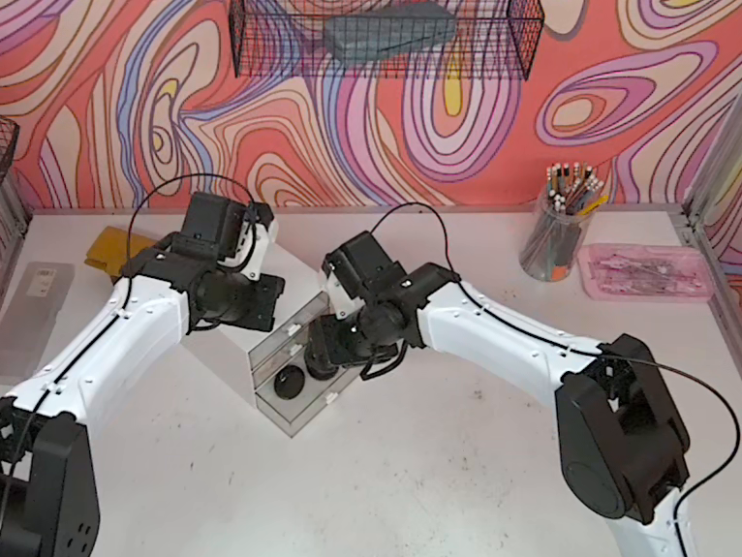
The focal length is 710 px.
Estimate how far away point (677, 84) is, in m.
1.091
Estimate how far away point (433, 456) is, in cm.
94.0
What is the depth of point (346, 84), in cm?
109.0
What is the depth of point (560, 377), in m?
0.576
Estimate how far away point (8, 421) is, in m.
0.497
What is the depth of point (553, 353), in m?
0.599
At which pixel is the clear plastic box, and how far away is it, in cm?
(45, 286), 109.0 cm
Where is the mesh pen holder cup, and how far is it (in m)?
(553, 242), 1.084 m
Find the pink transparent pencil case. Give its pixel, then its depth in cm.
(609, 272), 113.3 cm
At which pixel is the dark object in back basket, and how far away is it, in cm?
(411, 22), 89.2 cm
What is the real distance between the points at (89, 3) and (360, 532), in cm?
79.2
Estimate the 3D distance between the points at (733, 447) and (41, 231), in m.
1.083
